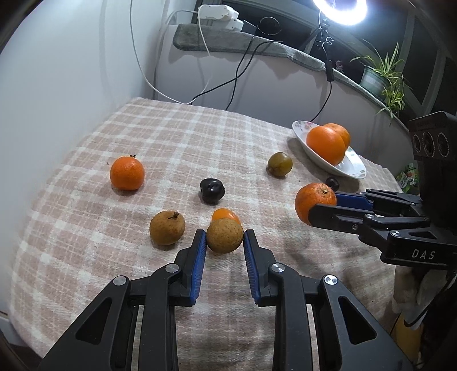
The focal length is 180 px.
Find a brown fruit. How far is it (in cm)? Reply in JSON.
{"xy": [225, 235], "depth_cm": 11.0}
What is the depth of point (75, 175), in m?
0.154
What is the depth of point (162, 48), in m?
0.349
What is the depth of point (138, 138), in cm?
22.4
